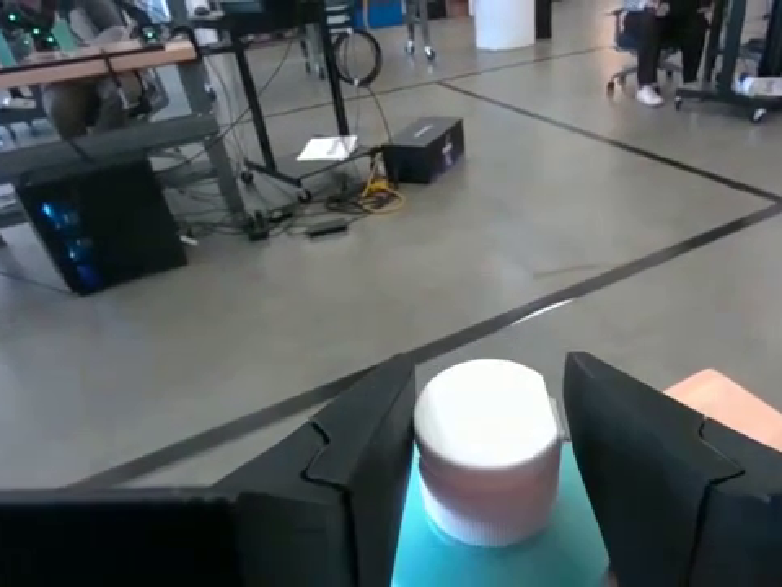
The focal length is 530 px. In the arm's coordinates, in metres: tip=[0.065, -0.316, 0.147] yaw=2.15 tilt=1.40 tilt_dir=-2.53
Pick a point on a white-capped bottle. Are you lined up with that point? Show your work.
White-capped bottle: at (487, 449)
Where the gripper would land if lowered vertically: (502, 377)
Gap right in the picture ≈ -0.003 m
Gap up in the picture ≈ -0.022 m
Picture right, in the arm's axes = (cos(yaw), sin(yaw)) = (cos(2.15), sin(2.15)) = (-0.547, 0.837)
Picture up, in the arm's axes = (-sin(yaw), cos(yaw)) = (-0.837, -0.547)
Move = gap right · picture right + gap up · picture up = -0.003 · (-0.547, 0.837) + (-0.022) · (-0.837, -0.547) = (0.020, 0.010) m
Target = tip + move = (0.065, -0.316) + (0.020, 0.010) = (0.085, -0.306) m
Distance to move = √(0.020² + 0.010²) = 0.022 m
Lined up (within 0.02 m)? 0.022 ≥ 0.02, so no
